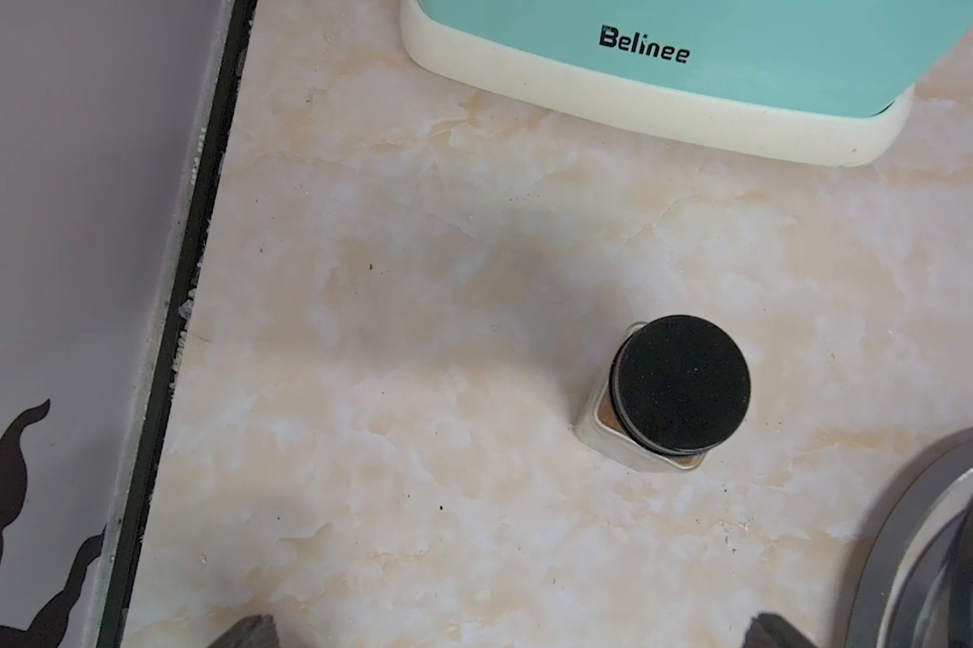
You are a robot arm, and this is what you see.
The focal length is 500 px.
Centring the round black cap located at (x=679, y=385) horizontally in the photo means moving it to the left.
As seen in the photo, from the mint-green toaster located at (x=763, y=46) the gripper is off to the left.
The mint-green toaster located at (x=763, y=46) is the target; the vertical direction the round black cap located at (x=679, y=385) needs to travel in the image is up.
